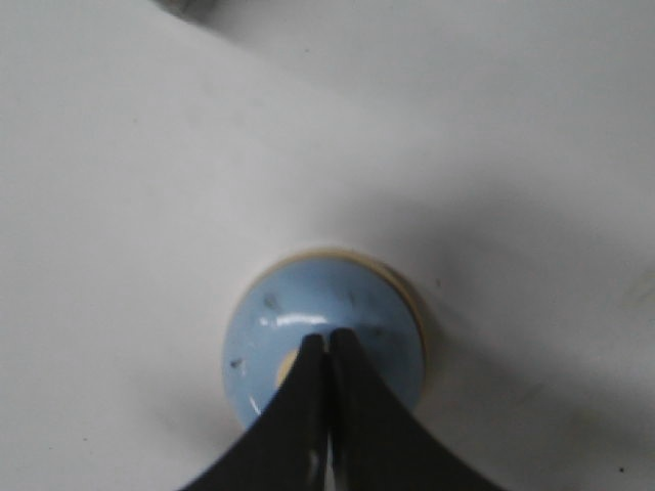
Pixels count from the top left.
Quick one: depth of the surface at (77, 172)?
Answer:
17.6 cm, roughly.
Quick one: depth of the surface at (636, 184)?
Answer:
15.7 cm, roughly.
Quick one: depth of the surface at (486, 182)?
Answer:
16.1 cm, roughly.
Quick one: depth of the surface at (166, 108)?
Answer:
17.2 cm, roughly.
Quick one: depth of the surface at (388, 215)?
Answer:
16.4 cm, roughly.
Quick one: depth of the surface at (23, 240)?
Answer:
17.8 cm, roughly.
